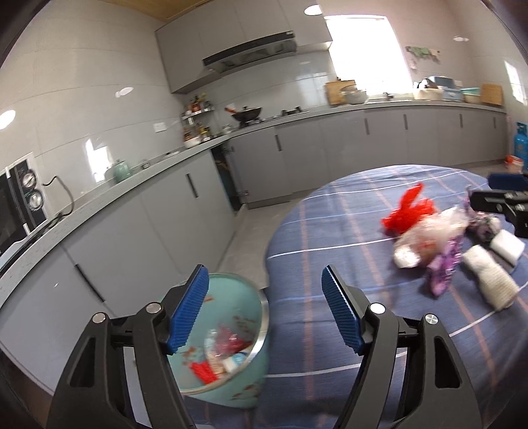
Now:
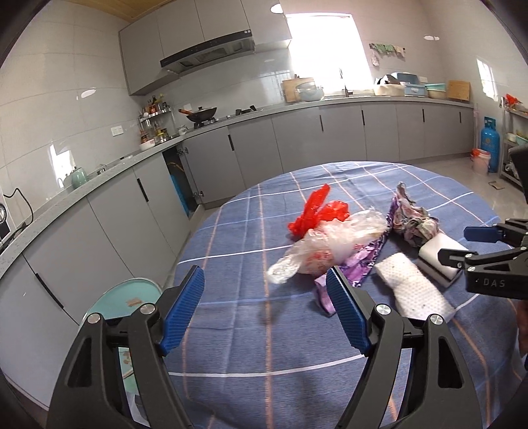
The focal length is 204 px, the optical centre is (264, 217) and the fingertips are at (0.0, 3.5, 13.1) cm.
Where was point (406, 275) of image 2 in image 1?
[486, 262]
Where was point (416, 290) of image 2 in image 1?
[494, 273]
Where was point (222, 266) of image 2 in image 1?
[326, 258]
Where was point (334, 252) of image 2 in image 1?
[437, 242]
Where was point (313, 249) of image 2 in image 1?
[421, 239]
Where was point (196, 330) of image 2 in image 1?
[320, 324]
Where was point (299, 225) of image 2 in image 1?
[394, 220]
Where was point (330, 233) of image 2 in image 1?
[434, 225]
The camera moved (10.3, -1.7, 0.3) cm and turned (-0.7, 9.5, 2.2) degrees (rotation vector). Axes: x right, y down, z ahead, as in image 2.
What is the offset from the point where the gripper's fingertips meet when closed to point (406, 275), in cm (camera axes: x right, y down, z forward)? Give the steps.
In image 1: (486, 262)
Lens distortion: too large to triangulate
Depth by eye ≈ 16.7 cm
Right of the camera ≈ 14.7 cm
Down from the camera ≈ 6.0 cm
From the fingertips = (right, down, depth) - fingertips = (14.7, 6.0, 16.7) - (0.0, 3.5, 13.1) = (14.7, 2.5, 3.6) cm
Is that point where the fingertips would close? no
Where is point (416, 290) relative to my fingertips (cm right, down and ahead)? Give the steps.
In image 1: (494, 273)
Lens distortion: too large to triangulate
Depth by eye ≈ 14.9 cm
Right of the camera ≈ 14.9 cm
Down from the camera ≈ 7.2 cm
From the fingertips = (right, down, depth) - fingertips = (14.9, 7.2, 14.9) - (0.0, 3.5, 13.1) = (14.9, 3.7, 1.8) cm
Is that point where the fingertips would close? no
